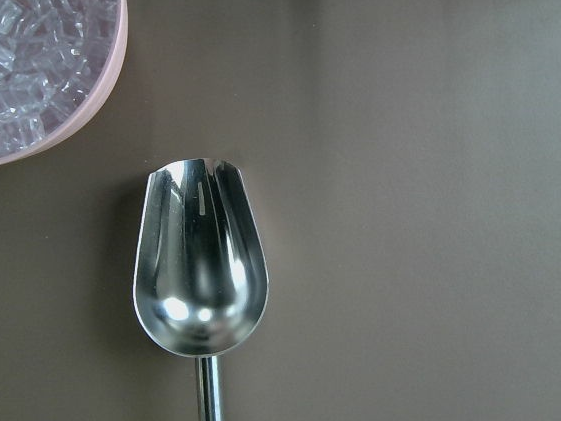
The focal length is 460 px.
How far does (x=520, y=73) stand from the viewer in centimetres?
38.1

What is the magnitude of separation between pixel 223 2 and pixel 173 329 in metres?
0.26

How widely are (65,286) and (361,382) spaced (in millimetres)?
253

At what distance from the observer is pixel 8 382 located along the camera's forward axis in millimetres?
368

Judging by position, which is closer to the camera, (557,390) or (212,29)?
(212,29)

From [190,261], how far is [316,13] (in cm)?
22.1

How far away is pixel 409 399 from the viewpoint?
0.39 meters

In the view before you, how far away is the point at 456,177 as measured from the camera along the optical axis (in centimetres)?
38.1

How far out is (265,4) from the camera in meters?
0.37

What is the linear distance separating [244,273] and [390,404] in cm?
16.7

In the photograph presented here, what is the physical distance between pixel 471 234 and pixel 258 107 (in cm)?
20.2

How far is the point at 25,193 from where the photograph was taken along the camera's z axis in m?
0.36

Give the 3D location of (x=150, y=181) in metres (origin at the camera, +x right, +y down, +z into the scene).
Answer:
(-0.098, -0.022, 0.346)

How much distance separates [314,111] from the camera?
14.71 inches

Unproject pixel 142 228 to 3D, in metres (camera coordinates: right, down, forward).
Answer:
(-0.102, 0.013, 0.340)

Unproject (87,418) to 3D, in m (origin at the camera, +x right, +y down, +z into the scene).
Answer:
(-0.157, 0.169, 0.373)

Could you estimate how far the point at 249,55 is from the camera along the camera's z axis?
370 mm

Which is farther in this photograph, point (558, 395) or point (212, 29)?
point (558, 395)

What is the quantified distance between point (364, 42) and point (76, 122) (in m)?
0.23

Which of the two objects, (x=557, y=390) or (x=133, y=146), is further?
(x=557, y=390)

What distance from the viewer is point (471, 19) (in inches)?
14.85
